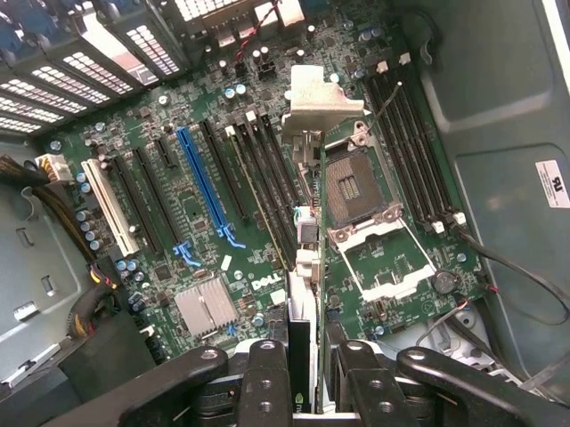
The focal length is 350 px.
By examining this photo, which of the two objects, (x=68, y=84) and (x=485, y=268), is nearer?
(x=68, y=84)

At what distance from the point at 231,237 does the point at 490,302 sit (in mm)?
256

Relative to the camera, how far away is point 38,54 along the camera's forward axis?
190 mm

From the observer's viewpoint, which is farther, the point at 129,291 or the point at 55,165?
the point at 129,291

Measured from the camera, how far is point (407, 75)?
303 millimetres

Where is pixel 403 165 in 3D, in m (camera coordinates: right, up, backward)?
(0.105, 0.046, -0.309)

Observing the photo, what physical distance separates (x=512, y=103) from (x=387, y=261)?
159 mm

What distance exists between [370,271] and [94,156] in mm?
264

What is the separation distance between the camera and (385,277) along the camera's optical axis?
12.65 inches

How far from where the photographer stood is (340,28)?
297 millimetres

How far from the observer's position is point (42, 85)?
0.727 feet

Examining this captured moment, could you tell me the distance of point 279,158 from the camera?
0.995 ft

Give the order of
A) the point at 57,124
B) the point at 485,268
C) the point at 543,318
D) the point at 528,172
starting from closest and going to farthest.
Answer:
the point at 528,172, the point at 543,318, the point at 57,124, the point at 485,268

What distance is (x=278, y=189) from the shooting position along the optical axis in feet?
1.00

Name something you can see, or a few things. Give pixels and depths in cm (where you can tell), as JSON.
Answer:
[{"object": "motherboard", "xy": [223, 187], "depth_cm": 30.5}, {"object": "gpu", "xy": [302, 267]}]

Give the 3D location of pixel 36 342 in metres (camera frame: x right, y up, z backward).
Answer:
(-0.157, -0.080, -0.220)

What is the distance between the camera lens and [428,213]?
31.3 cm

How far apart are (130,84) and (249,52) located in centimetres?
10.0
